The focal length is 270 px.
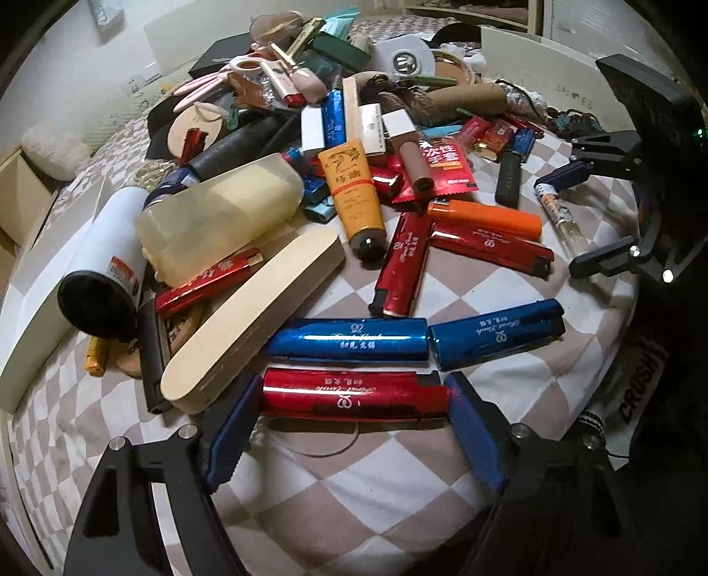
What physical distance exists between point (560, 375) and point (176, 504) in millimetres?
166

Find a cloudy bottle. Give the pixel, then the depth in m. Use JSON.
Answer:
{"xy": [221, 217], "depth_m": 0.147}

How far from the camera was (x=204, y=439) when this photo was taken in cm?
6.6

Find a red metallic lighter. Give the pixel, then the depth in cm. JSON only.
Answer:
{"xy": [349, 394], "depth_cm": 10.5}

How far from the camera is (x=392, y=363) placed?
0.402 ft

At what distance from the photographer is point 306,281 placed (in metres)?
0.140

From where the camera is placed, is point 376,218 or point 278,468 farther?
point 376,218

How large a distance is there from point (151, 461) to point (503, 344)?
0.147m

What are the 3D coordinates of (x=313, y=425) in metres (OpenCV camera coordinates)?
(-0.017, 0.053, 0.111)

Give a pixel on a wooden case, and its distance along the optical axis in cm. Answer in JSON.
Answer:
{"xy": [256, 310], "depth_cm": 12.4}

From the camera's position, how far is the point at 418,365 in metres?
0.122

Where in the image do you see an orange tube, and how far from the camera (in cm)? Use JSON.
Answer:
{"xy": [354, 190], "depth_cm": 16.3}

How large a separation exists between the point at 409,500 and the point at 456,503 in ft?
0.075

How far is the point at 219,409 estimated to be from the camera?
0.267 feet

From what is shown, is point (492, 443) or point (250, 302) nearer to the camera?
point (492, 443)

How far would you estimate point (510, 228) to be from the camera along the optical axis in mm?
150

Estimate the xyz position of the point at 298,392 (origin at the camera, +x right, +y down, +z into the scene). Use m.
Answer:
(-0.022, 0.036, 0.106)

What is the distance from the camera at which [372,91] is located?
20.2 centimetres

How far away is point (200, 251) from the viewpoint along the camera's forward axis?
0.461 feet

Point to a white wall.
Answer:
(26, 328)

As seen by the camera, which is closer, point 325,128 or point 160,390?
point 160,390

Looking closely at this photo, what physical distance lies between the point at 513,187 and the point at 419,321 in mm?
138
